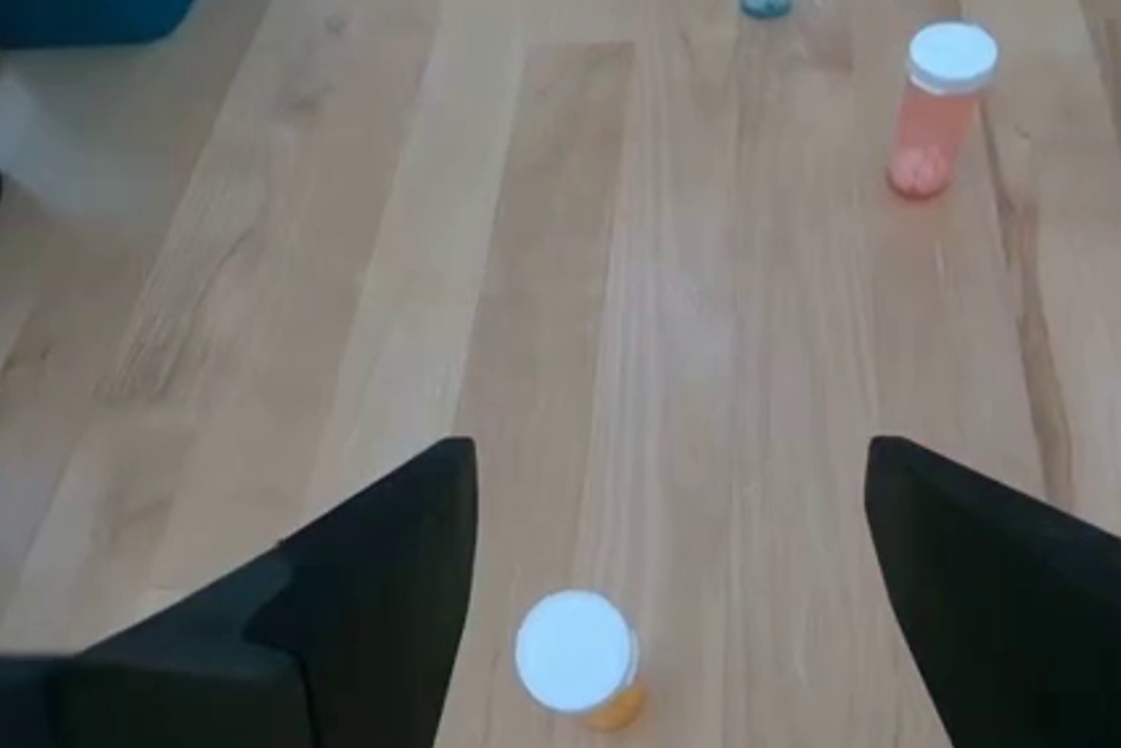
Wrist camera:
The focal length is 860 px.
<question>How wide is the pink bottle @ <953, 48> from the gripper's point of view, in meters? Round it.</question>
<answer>0.02 m</answer>
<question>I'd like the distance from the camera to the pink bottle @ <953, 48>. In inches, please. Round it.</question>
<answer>11 in</answer>
